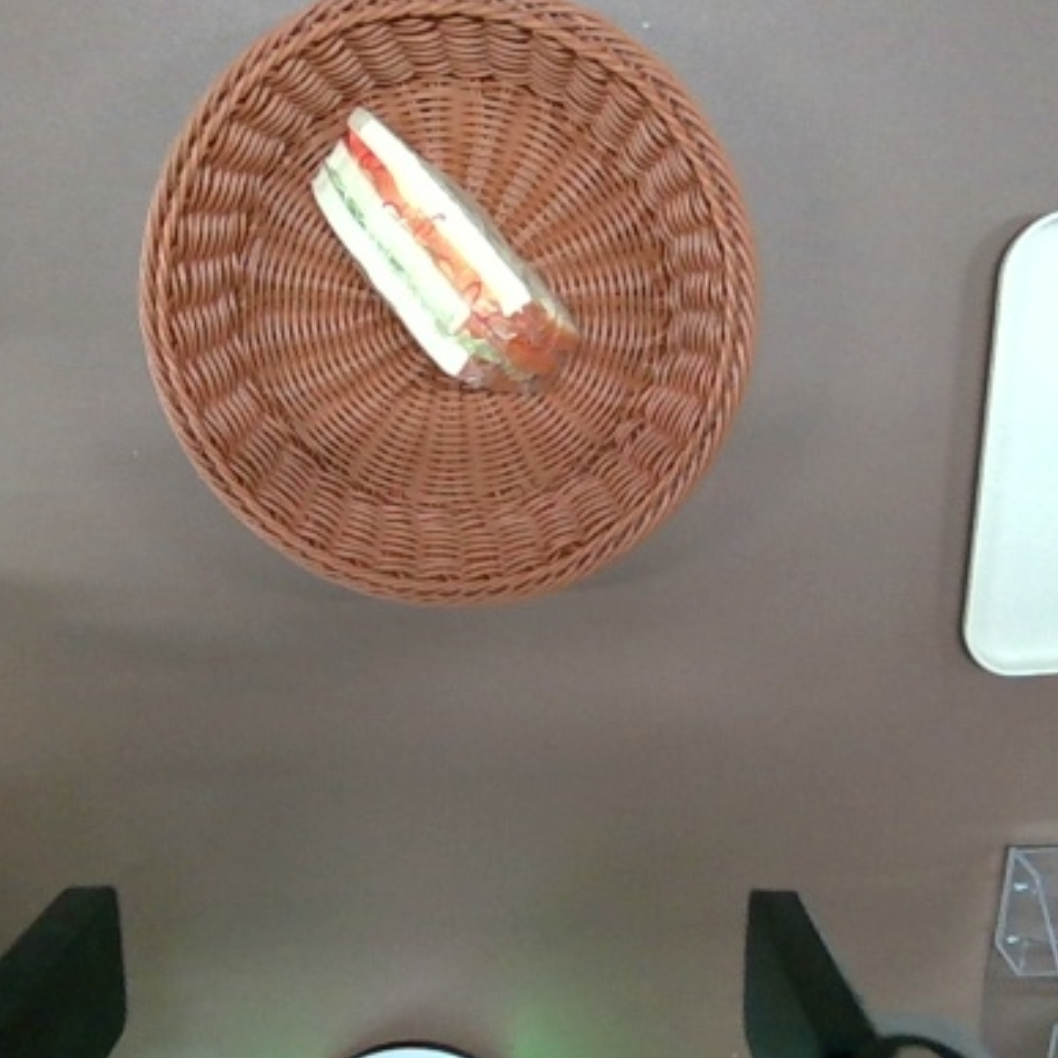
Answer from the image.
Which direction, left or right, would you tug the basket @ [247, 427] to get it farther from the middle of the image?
Left.
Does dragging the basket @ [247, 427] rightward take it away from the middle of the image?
No.
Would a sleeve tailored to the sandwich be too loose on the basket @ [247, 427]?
No.
